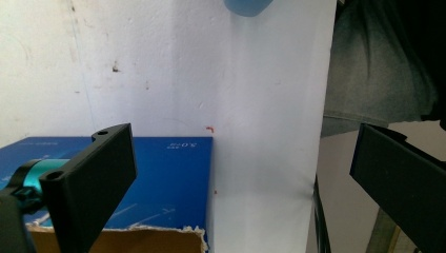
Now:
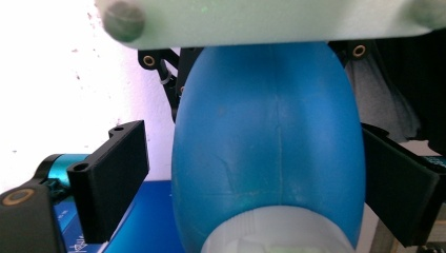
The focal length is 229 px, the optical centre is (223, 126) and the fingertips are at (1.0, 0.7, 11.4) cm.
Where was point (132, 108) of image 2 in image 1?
[131, 48]
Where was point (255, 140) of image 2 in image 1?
out of view
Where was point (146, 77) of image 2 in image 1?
[150, 13]
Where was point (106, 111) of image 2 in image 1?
[102, 50]
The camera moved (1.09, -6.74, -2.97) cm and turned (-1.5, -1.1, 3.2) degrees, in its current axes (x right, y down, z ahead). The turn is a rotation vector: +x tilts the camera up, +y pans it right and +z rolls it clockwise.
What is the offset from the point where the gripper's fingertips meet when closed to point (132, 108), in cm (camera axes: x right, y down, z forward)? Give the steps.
Same point in image 1: (131, 48)
Lens distortion: small
With the camera's turn undone = (131, 48) rotated by (1.5, 1.1, -3.2) degrees = (131, 47)
Parallax in y = 47 − 108 = -61 px
Pixels from centre = 47 − 126 = -79 px
Depth = (focal length × move down − pixels from centre × move ahead) ÷ parallax = (229 × (-6.74) − (-79) × (-2.97)) ÷ (-61) = (-1543.46 − 234.63) ÷ (-61) = -1778.09 ÷ (-61) = 29.1 cm
Right of the camera = (x − centre x) × depth ÷ focal length = (132 − 223) × 29.1 ÷ 229 = -11.6 cm
Down from the camera = (y − centre y) × depth ÷ focal length = (108 − 126) × 29.1 ÷ 229 = -2.3 cm
Offset = (right, down, depth) − fingertips = (-11.6, -2.3, 29.1) − (1.0, 0.7, 11.4) = (-12.6, -3.0, 17.7) cm
Between the fingers? no
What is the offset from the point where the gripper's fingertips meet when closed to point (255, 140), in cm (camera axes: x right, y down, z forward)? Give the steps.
Same point in image 1: out of view, so can't triangulate
Depth by eye ≈ 5.6 cm
Right of the camera = (x − centre x) × depth ÷ focal length = (255 − 223) × 5.6 ÷ 229 = 0.8 cm
Down from the camera = (y − centre y) × depth ÷ focal length = (140 − 126) × 5.6 ÷ 229 = 0.3 cm
Offset = (right, down, depth) − fingertips = (0.8, 0.3, 5.6) − (1.0, 0.7, 11.4) = (-0.2, -0.4, -5.8) cm
Between the fingers? no
